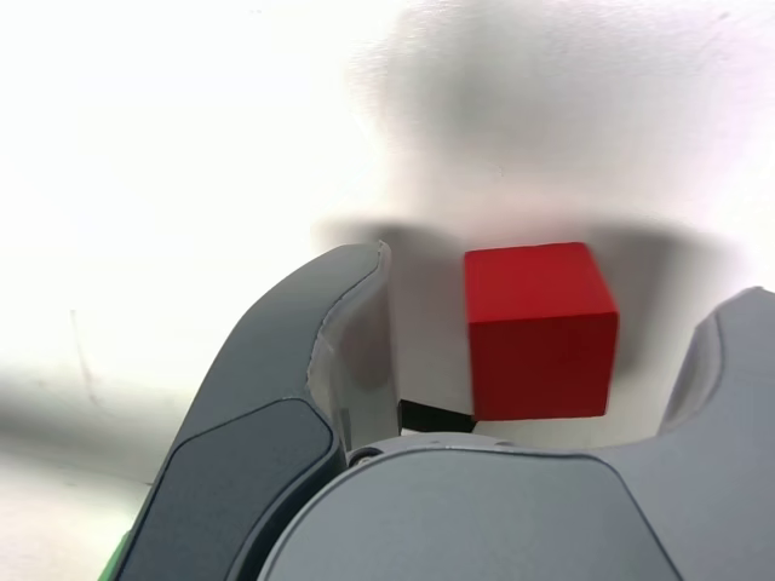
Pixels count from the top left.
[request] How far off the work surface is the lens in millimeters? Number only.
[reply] 142
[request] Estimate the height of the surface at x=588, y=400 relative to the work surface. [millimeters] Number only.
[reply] 46
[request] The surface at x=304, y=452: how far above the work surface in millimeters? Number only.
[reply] 100
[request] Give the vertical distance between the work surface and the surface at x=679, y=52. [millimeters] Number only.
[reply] 0
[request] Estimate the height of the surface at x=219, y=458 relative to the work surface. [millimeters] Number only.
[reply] 101
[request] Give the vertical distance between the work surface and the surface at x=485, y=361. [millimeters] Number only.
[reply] 46
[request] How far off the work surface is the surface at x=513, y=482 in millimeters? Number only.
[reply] 106
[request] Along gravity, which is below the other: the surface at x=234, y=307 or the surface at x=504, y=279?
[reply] surface at x=234, y=307
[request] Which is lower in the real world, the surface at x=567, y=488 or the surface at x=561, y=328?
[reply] surface at x=561, y=328
